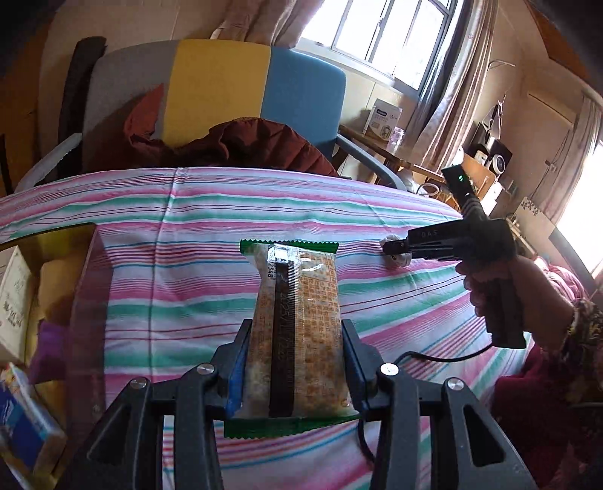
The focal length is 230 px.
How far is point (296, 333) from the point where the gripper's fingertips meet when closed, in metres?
0.032

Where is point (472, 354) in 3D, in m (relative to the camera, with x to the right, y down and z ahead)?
(0.224, 0.116, 0.215)

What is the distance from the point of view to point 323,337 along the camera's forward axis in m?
0.101

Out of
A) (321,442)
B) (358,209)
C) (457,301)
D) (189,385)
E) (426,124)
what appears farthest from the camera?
(426,124)

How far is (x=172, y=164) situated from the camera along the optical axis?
0.526m

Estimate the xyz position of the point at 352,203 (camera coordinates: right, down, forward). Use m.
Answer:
(0.106, -0.113, 0.423)

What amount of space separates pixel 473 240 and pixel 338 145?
94.1cm

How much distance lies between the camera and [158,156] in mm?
497

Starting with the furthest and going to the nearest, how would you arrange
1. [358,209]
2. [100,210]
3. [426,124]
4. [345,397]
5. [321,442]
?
[426,124], [358,209], [100,210], [321,442], [345,397]

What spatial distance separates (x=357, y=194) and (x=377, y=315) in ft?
1.028

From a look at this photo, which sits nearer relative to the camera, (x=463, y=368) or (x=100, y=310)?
(x=100, y=310)

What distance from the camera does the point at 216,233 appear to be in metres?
0.257

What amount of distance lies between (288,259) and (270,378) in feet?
0.203

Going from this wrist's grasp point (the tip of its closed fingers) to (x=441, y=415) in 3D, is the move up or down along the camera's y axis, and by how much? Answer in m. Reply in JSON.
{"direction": "down", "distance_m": 0.018}

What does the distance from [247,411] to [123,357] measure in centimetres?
12.2

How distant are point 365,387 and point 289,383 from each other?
0.031 meters

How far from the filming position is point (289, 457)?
113 millimetres

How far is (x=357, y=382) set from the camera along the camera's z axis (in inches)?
3.07

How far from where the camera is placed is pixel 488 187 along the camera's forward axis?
1.520 m

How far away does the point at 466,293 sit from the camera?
32.2 cm

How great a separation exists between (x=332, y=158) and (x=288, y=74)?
2.260 ft

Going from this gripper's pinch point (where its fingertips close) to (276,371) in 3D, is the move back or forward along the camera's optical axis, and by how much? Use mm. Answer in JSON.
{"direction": "back", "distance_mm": 43}

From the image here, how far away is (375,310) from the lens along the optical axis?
0.239 m

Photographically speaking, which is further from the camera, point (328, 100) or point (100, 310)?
point (328, 100)

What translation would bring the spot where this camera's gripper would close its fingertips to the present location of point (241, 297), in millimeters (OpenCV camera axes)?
(-49, -4, 72)

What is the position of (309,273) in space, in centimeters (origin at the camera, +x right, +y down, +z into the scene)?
(0.7, 0.5, 12.1)

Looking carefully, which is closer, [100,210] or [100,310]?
[100,310]
